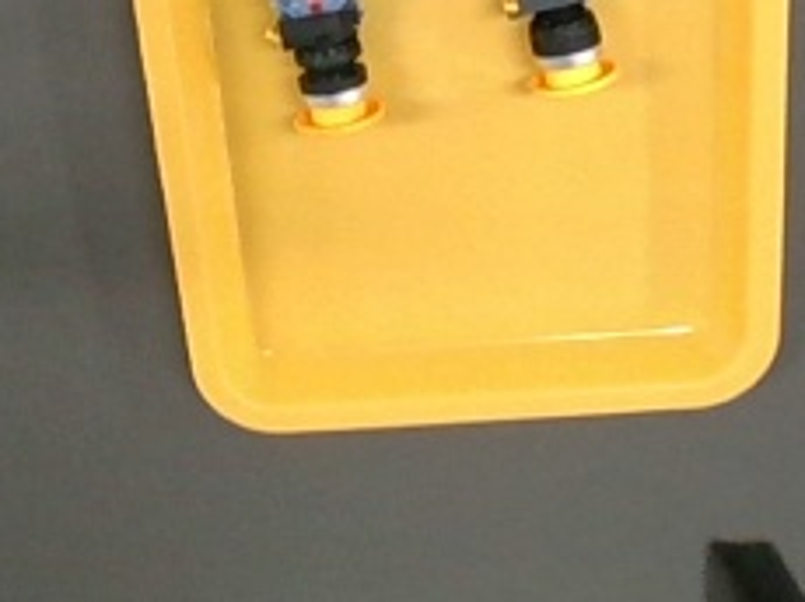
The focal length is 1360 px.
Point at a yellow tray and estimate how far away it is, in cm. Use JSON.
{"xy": [509, 250], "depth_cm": 62.3}
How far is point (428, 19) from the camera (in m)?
0.583
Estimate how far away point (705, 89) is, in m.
0.591
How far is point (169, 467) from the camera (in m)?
0.673
